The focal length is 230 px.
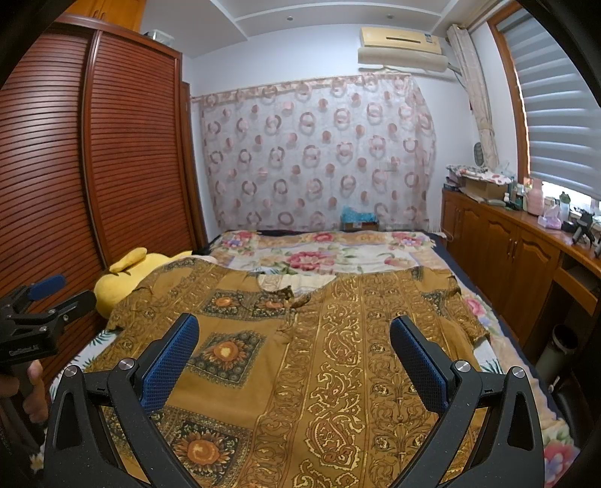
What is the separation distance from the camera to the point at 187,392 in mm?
223

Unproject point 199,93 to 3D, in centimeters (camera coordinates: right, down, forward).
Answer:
(-100.8, -166.5, 191.8)

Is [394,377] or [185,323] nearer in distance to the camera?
[185,323]

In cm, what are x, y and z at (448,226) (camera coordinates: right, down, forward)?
(146.5, -21.1, 183.0)

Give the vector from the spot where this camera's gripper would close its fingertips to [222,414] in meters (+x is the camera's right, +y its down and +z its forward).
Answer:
(-0.078, 0.142, 0.066)

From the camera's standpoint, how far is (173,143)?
116.4cm

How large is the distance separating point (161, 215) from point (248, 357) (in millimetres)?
1111

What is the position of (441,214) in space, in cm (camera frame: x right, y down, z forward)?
(147.4, -34.7, 196.2)

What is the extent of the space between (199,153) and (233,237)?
4.051 ft

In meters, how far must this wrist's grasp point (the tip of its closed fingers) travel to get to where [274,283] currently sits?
0.35

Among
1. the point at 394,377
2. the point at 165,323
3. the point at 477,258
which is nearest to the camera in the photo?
the point at 394,377

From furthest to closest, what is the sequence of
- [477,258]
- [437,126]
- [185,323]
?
[437,126]
[477,258]
[185,323]

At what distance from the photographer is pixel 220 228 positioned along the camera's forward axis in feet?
7.94

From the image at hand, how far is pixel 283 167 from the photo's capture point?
6.855 feet

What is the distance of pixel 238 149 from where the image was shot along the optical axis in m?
2.08

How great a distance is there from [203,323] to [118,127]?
1.02 metres

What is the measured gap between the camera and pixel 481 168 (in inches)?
57.64

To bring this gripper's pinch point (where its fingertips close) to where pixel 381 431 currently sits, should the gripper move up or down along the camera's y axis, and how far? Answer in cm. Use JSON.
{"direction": "down", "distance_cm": 13.7}

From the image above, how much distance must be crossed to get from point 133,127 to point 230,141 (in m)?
1.33

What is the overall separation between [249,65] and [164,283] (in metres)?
2.34

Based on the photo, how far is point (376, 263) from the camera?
1114 mm

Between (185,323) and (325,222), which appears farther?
(325,222)

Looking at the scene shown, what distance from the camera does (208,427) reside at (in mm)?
178

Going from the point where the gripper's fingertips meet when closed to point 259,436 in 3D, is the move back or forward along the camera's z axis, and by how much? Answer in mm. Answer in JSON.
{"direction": "forward", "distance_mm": 41}

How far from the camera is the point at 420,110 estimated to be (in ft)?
5.36

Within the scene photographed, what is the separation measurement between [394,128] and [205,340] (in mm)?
2170
